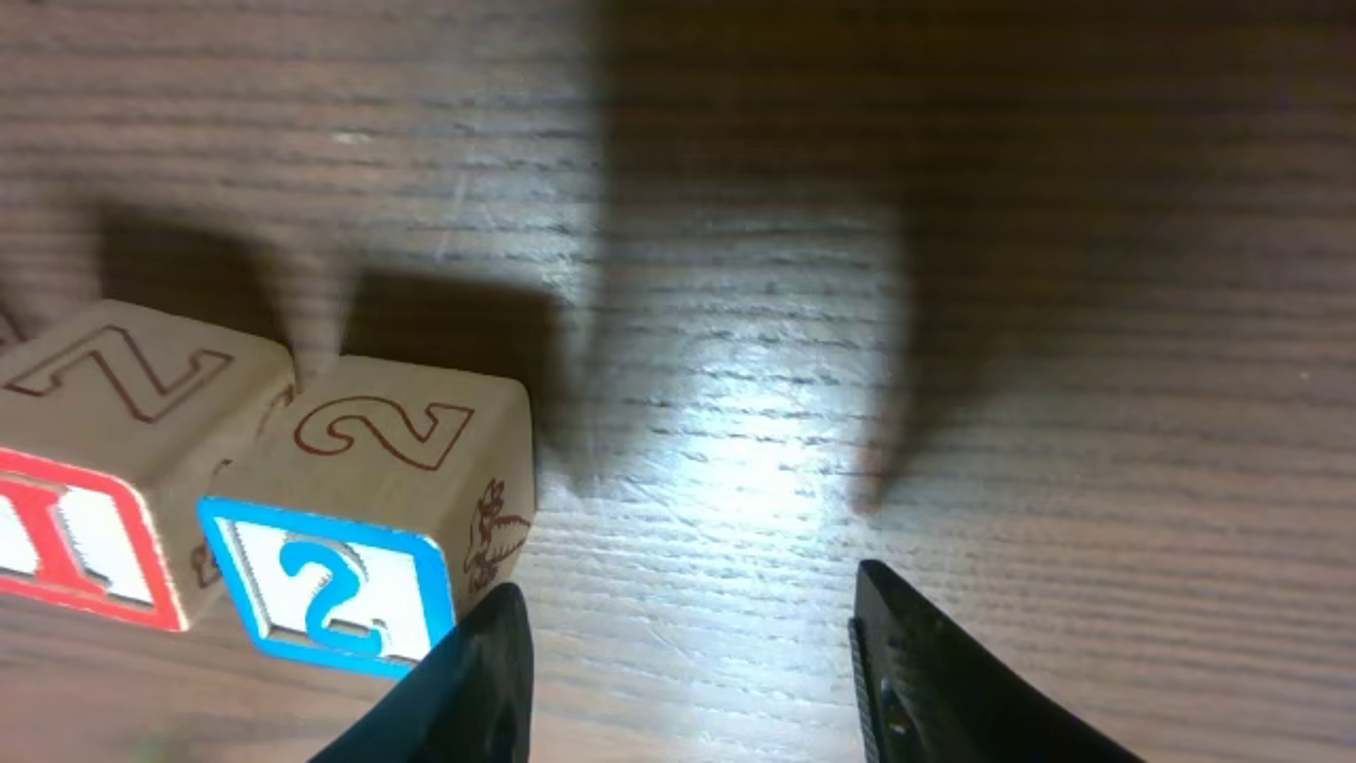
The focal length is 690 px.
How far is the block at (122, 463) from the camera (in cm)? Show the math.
Actual size ≈ 4.0 cm
Opposite edges: (86, 608), (161, 314)
Size in the image = √((161 - 86)² + (608 - 314)²) = 303 px
Distance = focal length · actual size / size in the image = 690 · 4.0 / 303 = 9.1 cm
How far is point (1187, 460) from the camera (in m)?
0.089
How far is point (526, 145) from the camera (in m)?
0.079
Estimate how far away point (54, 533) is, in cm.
8.3
